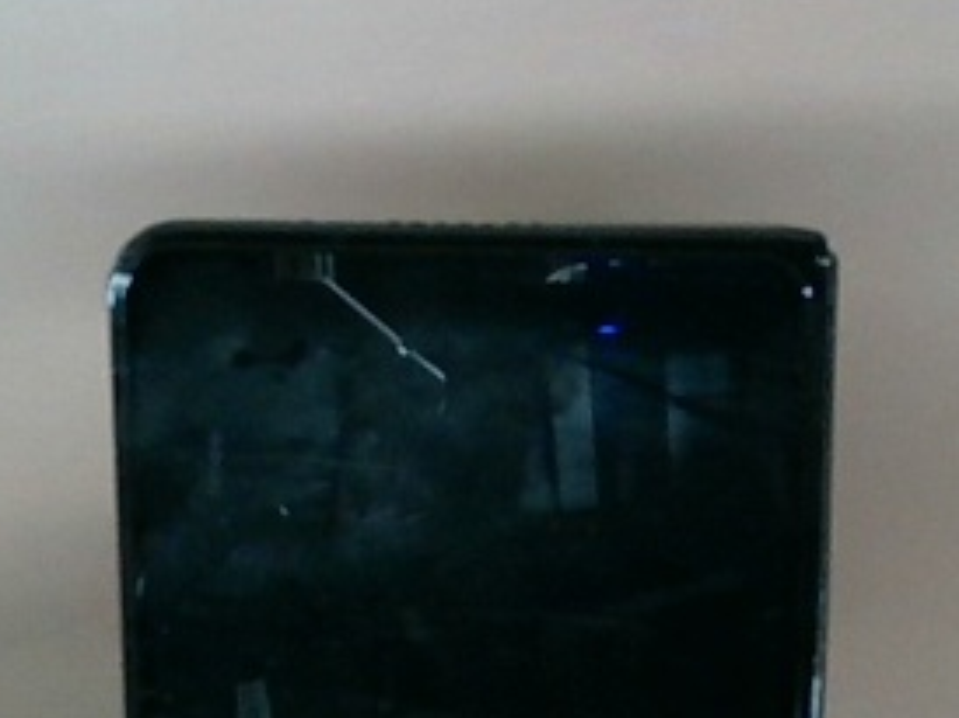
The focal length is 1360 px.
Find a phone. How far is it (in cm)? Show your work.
Location: (470, 495)
Edges: (127, 667), (820, 667)
Apparent size = 820 - 127 = 693 px
Physical size ≈ 6.9 cm
Distance from the camera = focal length * physical size / apparent size = 1360 * 6.9 / 693 = 13.5 cm
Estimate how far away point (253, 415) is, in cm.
13.1
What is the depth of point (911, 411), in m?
0.32
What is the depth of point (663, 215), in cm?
30.1
